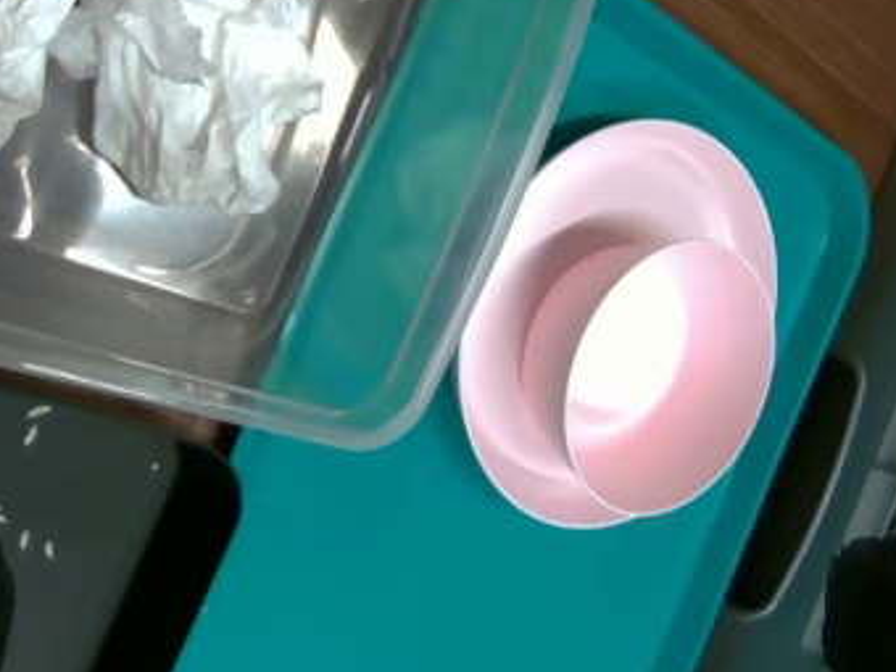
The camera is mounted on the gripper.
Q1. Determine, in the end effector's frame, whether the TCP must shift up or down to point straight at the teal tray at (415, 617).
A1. down

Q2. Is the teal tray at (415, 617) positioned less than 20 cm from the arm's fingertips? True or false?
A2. false

